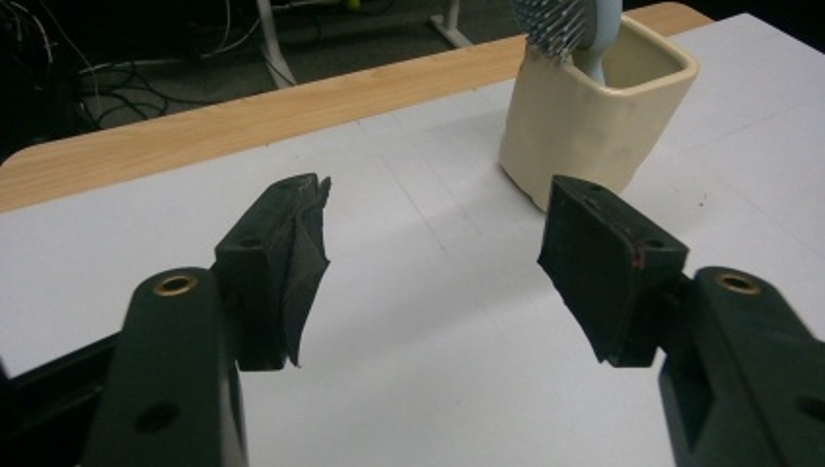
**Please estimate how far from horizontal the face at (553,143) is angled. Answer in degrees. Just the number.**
88

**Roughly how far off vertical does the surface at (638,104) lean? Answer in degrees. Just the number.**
5

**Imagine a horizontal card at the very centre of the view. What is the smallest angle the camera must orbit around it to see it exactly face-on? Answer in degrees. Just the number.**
38

